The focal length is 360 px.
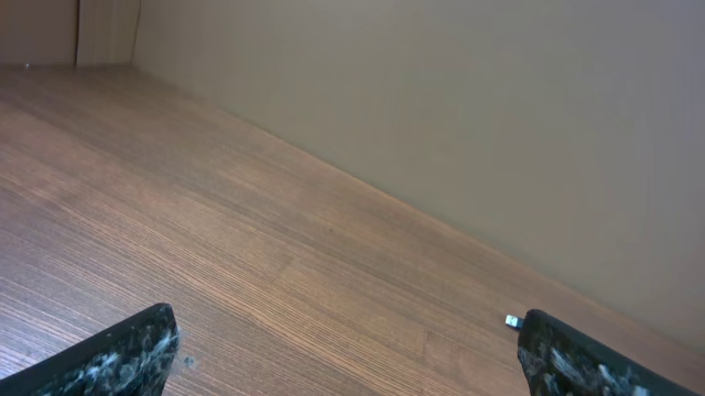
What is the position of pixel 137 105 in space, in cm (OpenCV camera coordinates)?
(-32.1, -14.0, 52.7)

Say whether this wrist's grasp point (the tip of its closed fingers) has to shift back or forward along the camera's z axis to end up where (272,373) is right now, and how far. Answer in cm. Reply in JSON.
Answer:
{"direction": "forward", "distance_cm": 17.2}

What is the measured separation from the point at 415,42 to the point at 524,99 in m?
0.188

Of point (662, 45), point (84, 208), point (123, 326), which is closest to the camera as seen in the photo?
point (123, 326)

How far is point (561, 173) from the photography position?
56.6cm

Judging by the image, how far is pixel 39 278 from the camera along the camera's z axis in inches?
9.95

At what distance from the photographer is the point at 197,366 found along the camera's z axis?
249mm

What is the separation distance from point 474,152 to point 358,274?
1.014 feet

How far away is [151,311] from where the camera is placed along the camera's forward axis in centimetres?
8.5

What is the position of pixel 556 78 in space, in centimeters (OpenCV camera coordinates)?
(29.9, -17.7, 52.0)

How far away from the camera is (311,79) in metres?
0.603

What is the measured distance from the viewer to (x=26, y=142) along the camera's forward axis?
365 millimetres

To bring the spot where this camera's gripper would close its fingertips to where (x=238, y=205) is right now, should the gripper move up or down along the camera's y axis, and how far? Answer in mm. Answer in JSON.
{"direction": "up", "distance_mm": 26}

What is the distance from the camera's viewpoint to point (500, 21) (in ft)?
1.673

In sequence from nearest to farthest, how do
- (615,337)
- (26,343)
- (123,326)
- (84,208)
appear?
(123,326) < (26,343) < (84,208) < (615,337)

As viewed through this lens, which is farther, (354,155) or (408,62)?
(354,155)

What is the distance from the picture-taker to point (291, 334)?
0.302 meters

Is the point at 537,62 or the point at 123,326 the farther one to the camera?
the point at 537,62

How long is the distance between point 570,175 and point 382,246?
33.3 centimetres

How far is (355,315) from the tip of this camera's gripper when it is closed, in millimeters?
270

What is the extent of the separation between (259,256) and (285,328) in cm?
8.8

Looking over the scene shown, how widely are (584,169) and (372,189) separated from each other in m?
0.337

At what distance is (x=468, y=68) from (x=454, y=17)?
7.7 cm

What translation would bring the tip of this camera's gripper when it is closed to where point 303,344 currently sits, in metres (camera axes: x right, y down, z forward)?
(-0.041, 0.089, 0.204)

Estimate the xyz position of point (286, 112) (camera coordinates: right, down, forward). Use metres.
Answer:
(-0.118, -0.154, 0.634)

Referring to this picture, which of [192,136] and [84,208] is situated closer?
[84,208]

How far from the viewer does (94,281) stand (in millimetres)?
268
